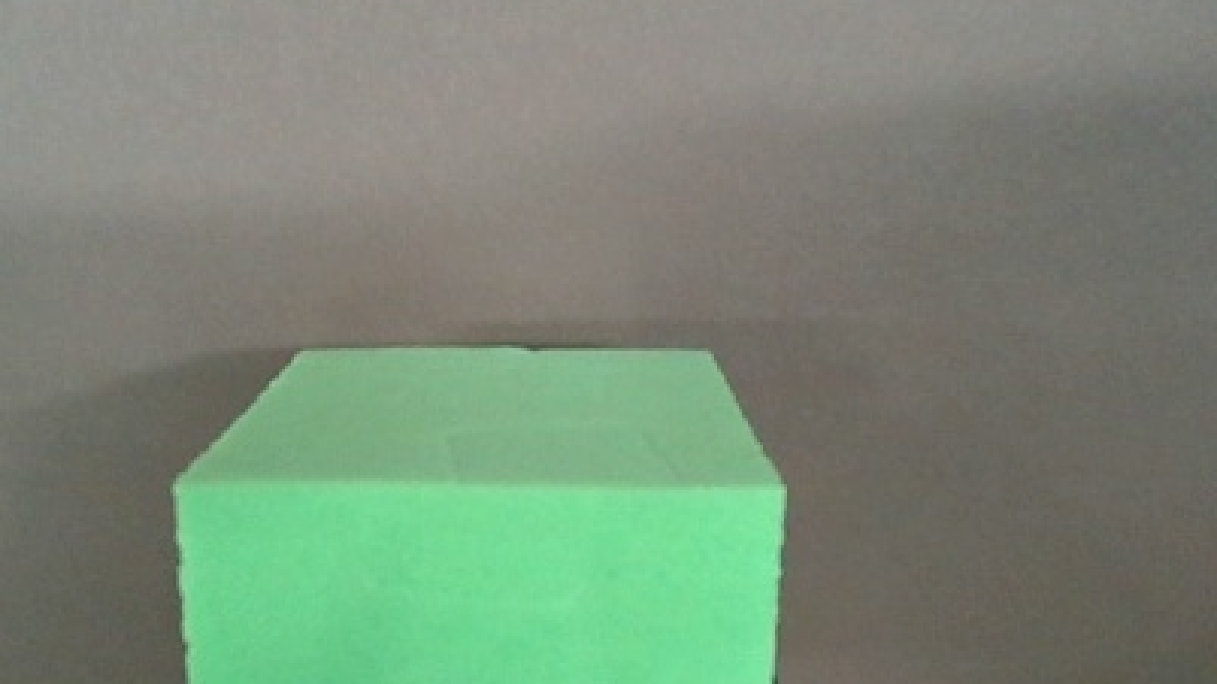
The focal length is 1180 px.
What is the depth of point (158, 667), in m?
0.212
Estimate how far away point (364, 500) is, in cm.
11.3
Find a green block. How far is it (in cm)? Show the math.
Position in the image: (479, 573)
Opposite edges: (189, 680), (770, 680)
Size in pixels = 770 - 189 = 581 px
True size: about 5.8 cm
Depth = focal length * true size / size in pixels = 1180 * 5.8 / 581 = 11.8 cm
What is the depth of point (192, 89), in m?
0.184
